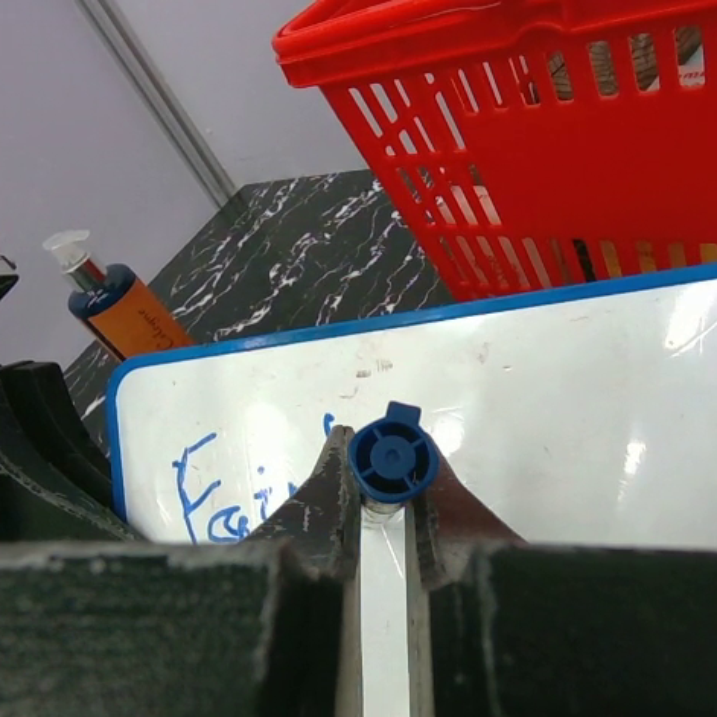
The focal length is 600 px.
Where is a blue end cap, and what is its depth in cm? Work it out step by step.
Position in the image: (393, 455)
Edges: (378, 420), (410, 498)
Span in the image = √((410 - 378)² + (498 - 420)²) = 84 px
Physical span ≈ 1.4 cm
Depth = focal length × physical span / span in the image = 600 × 1.4 / 84 = 10.0 cm
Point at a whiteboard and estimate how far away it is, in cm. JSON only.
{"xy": [667, 410], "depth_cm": 20.6}
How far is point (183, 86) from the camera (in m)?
0.772
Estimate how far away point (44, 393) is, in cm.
27.9
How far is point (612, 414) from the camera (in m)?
0.212
